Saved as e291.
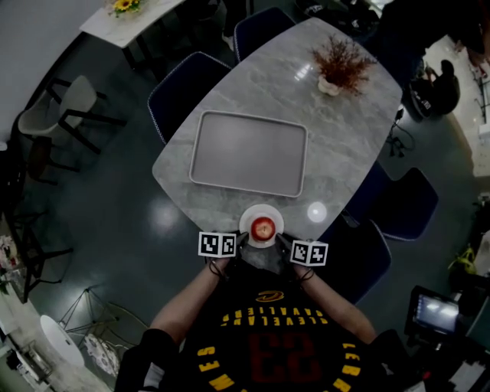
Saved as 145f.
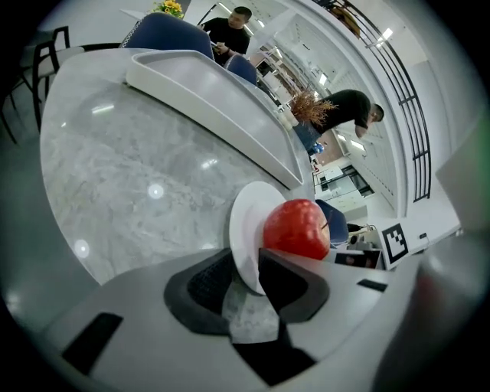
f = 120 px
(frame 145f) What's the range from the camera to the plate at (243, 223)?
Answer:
12.1 cm.
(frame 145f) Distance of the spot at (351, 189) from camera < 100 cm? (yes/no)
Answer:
No.
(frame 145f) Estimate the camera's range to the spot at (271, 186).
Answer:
17.0 cm.
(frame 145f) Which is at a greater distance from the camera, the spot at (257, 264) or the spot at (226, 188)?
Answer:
The spot at (226, 188).
